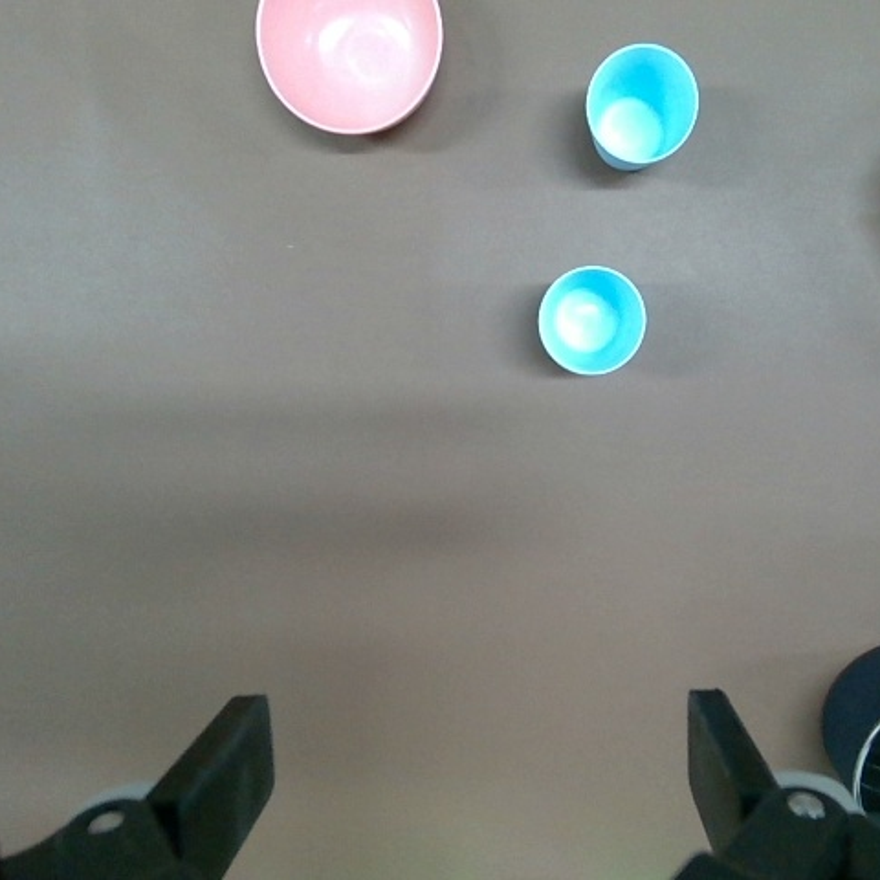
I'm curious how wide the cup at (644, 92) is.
I'd say 8.2 cm.
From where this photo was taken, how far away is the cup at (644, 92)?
It's 54.4 cm away.
